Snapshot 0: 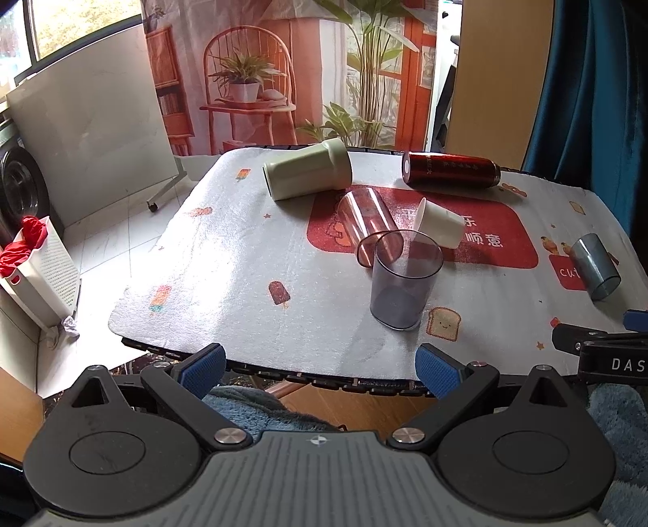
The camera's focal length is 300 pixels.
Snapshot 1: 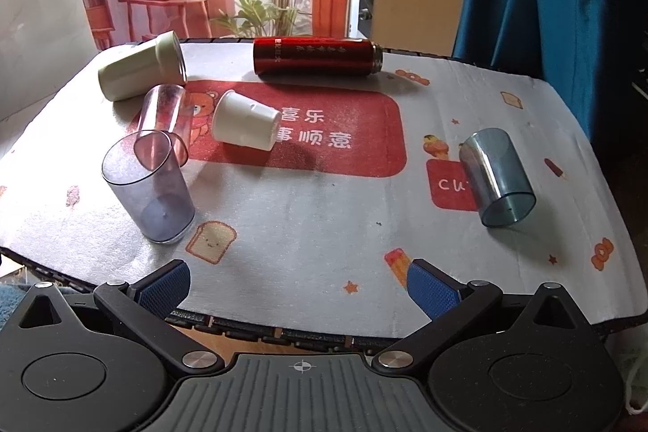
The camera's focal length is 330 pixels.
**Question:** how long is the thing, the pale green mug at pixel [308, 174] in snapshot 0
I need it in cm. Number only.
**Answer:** 13.6

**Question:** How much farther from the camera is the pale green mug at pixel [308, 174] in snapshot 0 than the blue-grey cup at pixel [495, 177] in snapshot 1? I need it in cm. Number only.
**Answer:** 16.5

